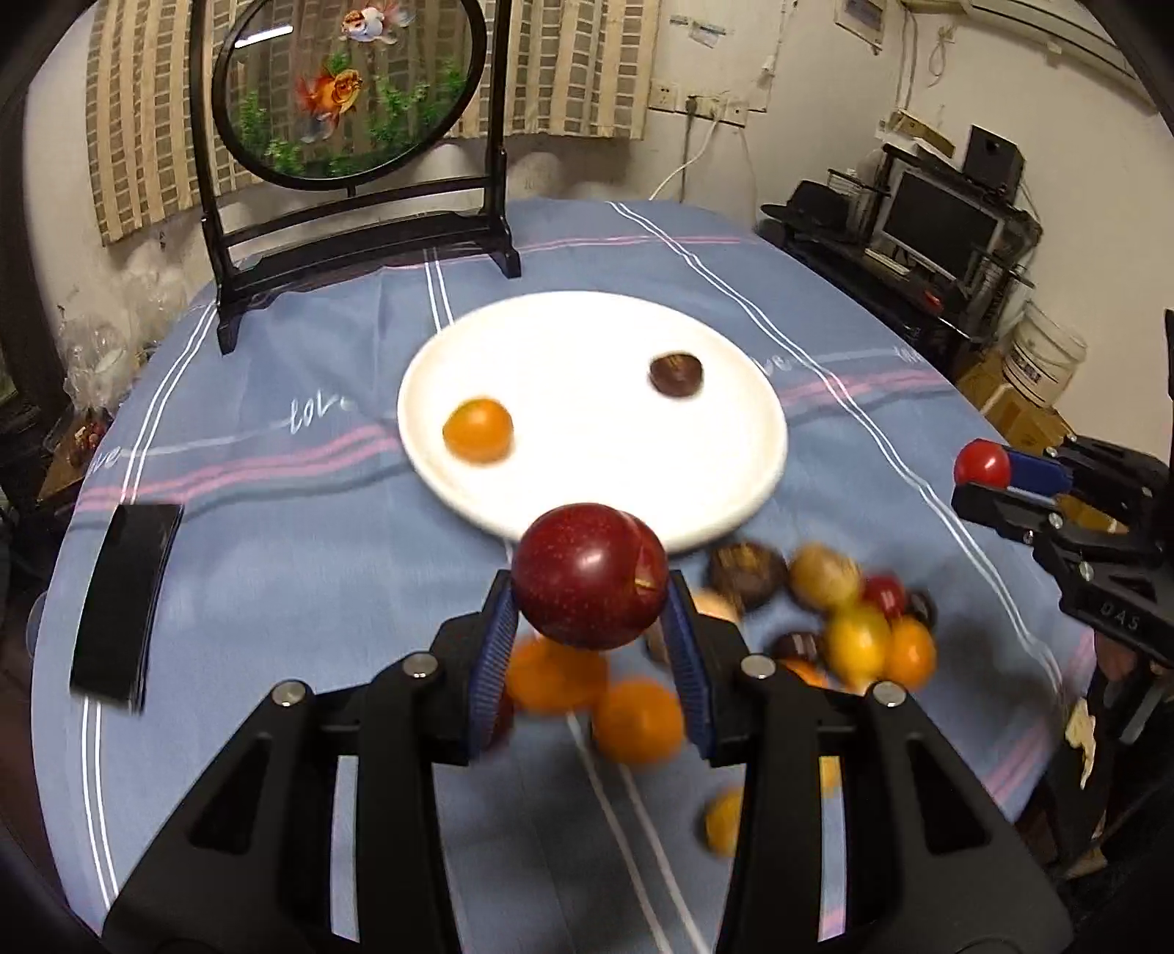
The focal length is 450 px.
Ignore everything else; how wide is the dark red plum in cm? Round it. 4 centimetres.
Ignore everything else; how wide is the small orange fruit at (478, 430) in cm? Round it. 4 centimetres.
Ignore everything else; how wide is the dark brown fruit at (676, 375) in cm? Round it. 4 centimetres.
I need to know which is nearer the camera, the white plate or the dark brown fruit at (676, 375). The white plate.
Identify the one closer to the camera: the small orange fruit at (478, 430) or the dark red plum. The dark red plum.
